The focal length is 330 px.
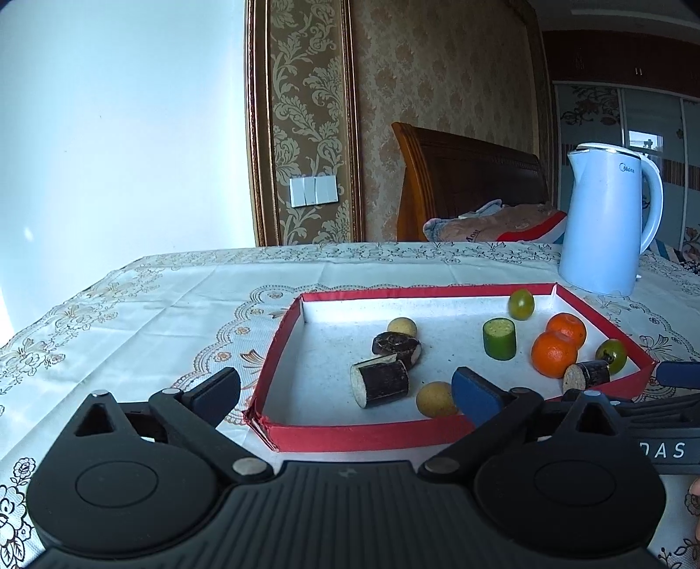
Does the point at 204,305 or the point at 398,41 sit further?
the point at 398,41

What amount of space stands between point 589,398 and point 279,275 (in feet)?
1.597

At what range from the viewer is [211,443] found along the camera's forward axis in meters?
0.066

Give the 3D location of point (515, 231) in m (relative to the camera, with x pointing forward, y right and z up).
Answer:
(1.244, 0.718, 0.255)

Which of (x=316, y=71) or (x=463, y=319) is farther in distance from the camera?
(x=316, y=71)

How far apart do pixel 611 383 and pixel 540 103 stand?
312.0 centimetres

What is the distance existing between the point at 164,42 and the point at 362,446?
3.516 ft

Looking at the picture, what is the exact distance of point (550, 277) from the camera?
1.537 ft

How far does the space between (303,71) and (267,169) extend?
0.361 meters

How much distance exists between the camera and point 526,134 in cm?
215.3

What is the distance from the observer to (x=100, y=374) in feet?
0.860

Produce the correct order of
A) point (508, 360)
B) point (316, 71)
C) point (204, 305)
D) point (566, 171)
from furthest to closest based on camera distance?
point (566, 171) > point (316, 71) > point (204, 305) > point (508, 360)

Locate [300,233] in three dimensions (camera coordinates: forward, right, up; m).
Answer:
(1.032, -0.145, 0.183)

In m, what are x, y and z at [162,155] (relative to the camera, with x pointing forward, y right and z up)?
(0.759, -0.517, 0.383)

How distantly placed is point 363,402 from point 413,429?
0.056 m

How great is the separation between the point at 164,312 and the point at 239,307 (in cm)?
11.3

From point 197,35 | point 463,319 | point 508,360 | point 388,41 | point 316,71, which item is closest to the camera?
point 508,360

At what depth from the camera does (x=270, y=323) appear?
0.370 m

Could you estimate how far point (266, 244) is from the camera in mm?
949

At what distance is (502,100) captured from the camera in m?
1.797

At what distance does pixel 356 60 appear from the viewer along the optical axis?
3.340ft

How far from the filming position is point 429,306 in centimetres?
35.7
